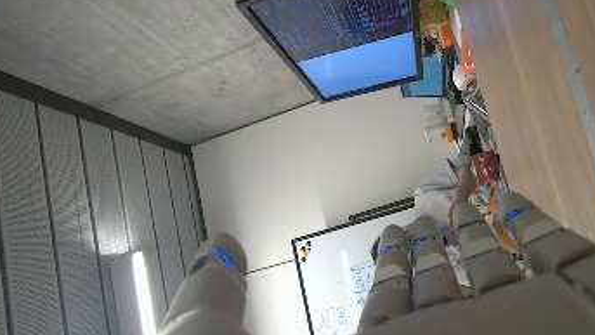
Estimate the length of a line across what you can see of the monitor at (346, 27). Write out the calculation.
Real span ≈ 36.3 cm
Edges: (275, 47), (417, 9)
Span in the image = √((417 − 275)² + (47 − 9)²) = 147 px
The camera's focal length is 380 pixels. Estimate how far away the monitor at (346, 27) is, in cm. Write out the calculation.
Depth = focal length × real span / span in the image = 380 × 36.3 / 147 = 93.8 cm
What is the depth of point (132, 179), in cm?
204.6
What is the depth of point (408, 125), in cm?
225.8
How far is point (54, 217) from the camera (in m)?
1.57
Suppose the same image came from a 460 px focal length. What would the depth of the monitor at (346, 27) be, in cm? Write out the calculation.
Depth = focal length × real span / span in the image = 460 × 36.3 / 147 = 113.6 cm
